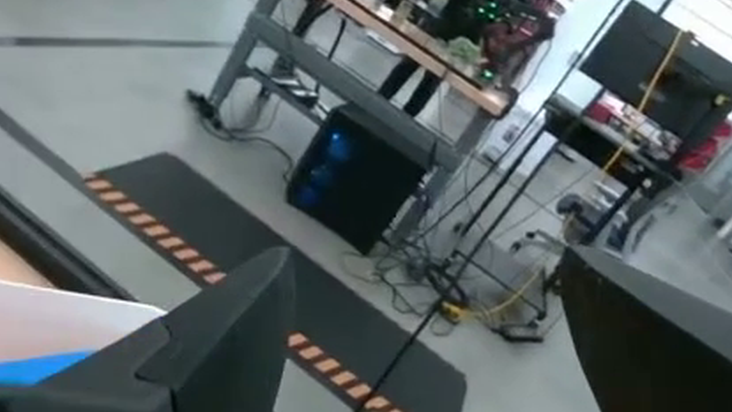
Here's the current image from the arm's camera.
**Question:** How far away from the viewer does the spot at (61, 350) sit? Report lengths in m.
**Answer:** 0.302

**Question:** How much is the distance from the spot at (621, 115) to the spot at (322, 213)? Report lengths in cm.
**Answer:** 136.9

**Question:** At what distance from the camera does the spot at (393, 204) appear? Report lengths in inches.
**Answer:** 94.3

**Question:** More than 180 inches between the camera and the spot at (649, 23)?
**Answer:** No.

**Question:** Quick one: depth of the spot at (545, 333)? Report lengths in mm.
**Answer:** 2825

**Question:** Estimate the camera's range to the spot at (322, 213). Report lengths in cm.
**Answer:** 251.3

